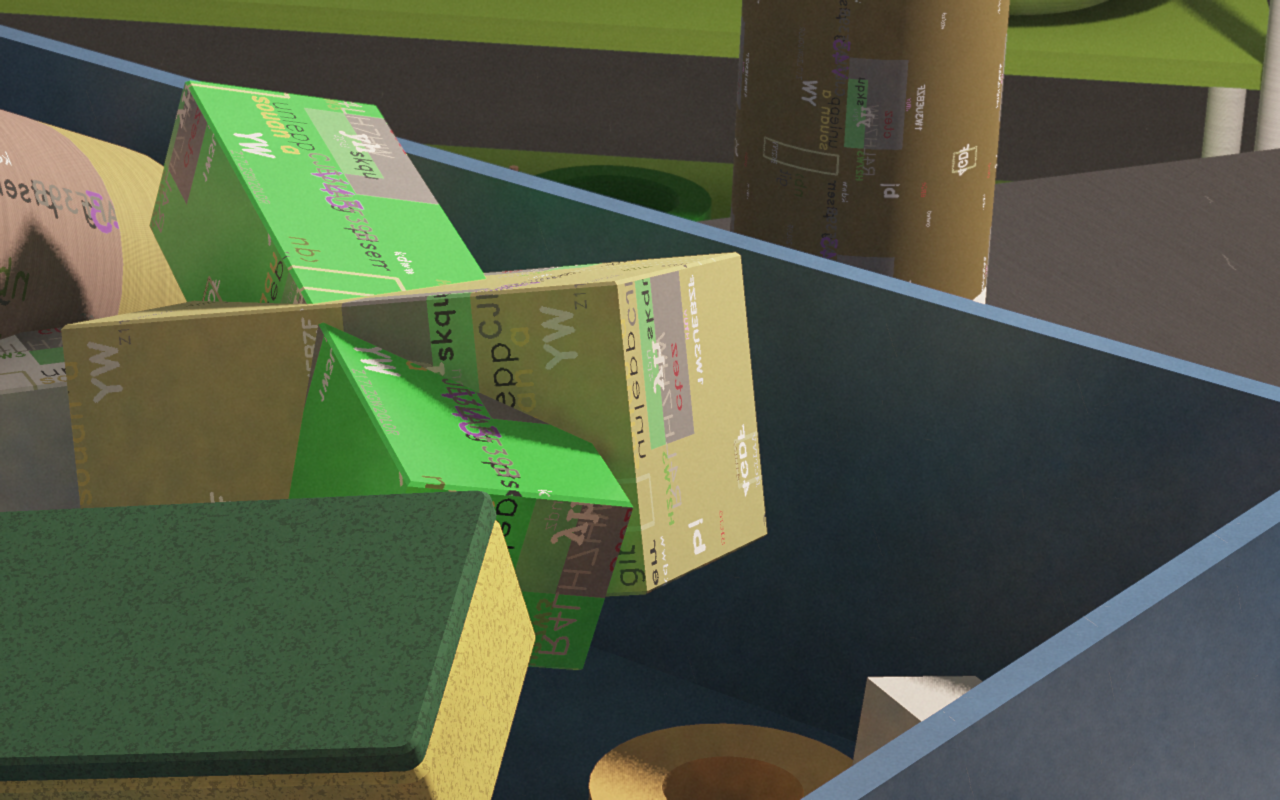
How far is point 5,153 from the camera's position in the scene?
0.91 metres

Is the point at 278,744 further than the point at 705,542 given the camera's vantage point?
No

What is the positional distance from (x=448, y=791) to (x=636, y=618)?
0.28 meters

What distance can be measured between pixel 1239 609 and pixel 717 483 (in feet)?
0.41

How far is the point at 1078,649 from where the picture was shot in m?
0.71

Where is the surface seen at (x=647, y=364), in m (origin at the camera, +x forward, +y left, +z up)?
(0.792, -0.002, 0.007)

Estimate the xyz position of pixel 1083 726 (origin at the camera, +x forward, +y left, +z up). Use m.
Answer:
(0.715, -0.083, -0.061)

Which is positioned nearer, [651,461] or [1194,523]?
[651,461]

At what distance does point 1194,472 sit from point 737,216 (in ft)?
0.94

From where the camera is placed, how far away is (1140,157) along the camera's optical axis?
11.301 ft

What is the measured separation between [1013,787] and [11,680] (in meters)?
0.18

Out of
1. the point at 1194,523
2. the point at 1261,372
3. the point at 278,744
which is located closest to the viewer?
the point at 278,744

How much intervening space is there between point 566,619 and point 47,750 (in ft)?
0.43

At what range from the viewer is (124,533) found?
71.8 cm

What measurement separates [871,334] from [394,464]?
6.74 inches

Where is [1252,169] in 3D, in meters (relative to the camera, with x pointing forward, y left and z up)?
(1.352, -0.217, 0.082)

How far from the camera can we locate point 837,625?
916 millimetres

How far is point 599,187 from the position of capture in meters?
2.19

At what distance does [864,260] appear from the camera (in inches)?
42.48

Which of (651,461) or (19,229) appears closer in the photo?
(651,461)

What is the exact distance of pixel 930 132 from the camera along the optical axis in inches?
42.05

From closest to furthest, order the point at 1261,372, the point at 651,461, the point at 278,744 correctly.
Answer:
the point at 278,744
the point at 651,461
the point at 1261,372

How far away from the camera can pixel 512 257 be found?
0.94 metres
